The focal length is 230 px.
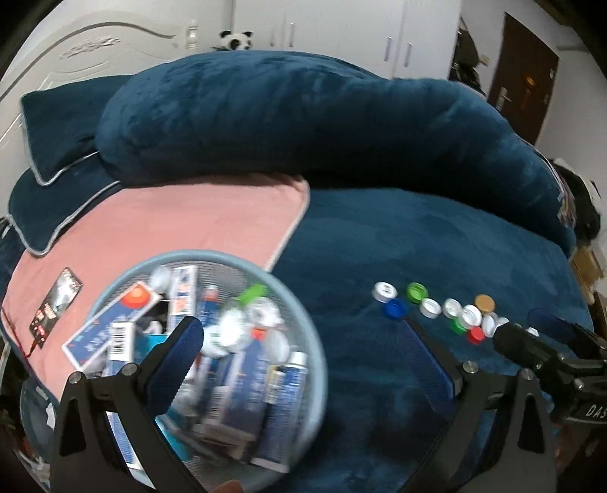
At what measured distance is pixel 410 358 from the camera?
90 millimetres

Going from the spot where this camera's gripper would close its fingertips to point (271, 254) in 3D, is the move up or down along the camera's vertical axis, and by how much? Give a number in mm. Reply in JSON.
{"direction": "up", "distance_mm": 32}

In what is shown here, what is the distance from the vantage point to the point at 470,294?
1.083 ft

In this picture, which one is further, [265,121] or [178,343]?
[265,121]

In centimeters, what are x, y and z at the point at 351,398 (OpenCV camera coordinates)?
(5.5, 16.3, 22.1)

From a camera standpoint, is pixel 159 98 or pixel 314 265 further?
pixel 159 98

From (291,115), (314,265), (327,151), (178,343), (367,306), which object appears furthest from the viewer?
(327,151)

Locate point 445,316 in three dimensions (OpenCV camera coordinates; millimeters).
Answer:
(214, 95, 294)

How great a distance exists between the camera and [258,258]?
0.35 m

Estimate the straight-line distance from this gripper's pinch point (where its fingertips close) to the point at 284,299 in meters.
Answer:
0.10

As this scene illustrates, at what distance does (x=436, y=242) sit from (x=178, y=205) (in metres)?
0.53

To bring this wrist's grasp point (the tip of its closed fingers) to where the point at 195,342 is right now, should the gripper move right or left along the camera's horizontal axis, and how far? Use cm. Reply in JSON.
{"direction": "left", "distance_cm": 5.2}

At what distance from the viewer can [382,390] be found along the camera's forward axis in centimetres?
22.6

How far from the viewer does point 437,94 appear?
36.1 centimetres

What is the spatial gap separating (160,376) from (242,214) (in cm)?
37.9

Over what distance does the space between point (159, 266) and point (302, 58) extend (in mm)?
524

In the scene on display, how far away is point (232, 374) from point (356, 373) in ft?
0.49

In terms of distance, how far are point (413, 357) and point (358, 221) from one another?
1.247 feet

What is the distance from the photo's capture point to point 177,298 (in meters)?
0.21

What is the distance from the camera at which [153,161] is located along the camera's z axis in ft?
1.38

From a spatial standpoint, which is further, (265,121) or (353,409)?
(265,121)

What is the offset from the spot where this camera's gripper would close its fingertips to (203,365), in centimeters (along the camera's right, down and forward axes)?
(-8.4, 6.1, 3.9)

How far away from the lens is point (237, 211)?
0.43 m

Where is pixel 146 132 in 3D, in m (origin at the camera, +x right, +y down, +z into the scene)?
(-0.346, -0.267, 0.381)

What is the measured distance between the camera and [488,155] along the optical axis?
0.41 m

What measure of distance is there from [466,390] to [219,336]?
184 millimetres

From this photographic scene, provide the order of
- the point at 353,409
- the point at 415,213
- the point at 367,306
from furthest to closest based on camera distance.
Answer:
the point at 415,213 > the point at 367,306 > the point at 353,409
